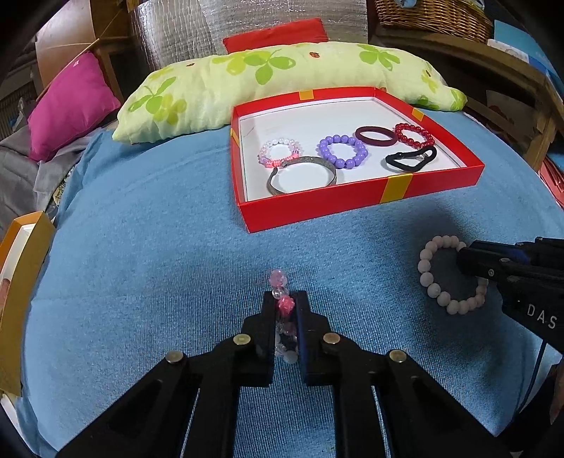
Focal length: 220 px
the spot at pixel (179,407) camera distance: 1.9in
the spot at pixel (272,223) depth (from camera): 6.5in
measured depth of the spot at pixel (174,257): 6.5in
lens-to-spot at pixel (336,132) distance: 9.7in
